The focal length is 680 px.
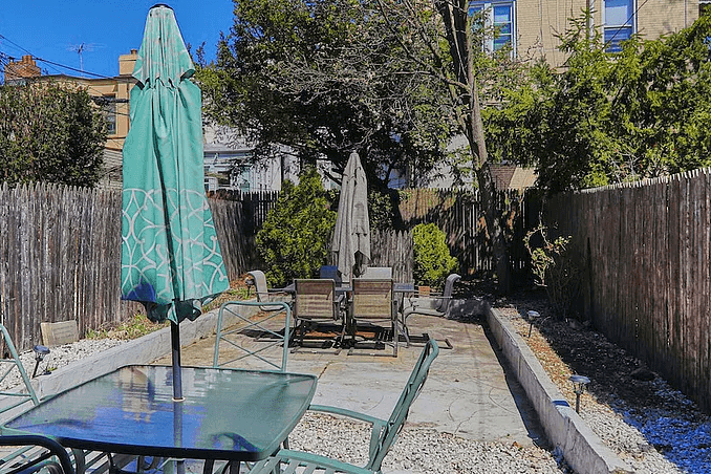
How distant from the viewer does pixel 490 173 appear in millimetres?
11795

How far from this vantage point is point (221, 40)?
15.7m

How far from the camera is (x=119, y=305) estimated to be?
9.22 m

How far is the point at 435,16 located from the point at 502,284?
522 cm

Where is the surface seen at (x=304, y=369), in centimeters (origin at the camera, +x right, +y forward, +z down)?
(-58, 752, 149)

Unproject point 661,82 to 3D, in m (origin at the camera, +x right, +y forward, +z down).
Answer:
(4.25, 9.96, -2.16)

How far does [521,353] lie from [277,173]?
61.9 ft

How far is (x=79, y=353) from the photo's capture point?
23.1 feet

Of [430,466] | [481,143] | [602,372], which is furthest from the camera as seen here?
[481,143]

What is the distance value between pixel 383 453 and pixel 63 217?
20.6 feet

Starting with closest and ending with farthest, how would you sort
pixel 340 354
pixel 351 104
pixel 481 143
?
pixel 340 354 < pixel 481 143 < pixel 351 104

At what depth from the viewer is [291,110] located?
47.7 feet

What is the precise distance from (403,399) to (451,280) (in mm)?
8473

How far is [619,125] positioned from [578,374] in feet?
16.7

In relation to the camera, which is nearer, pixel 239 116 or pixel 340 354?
pixel 340 354

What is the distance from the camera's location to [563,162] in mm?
11185

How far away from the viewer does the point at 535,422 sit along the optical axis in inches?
224

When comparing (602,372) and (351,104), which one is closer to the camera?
(602,372)

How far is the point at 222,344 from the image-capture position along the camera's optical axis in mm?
8975

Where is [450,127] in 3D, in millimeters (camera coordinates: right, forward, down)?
(1961, 14552, -2299)

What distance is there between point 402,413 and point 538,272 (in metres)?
7.82

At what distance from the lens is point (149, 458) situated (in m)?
4.11

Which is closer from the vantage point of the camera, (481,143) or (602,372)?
(602,372)
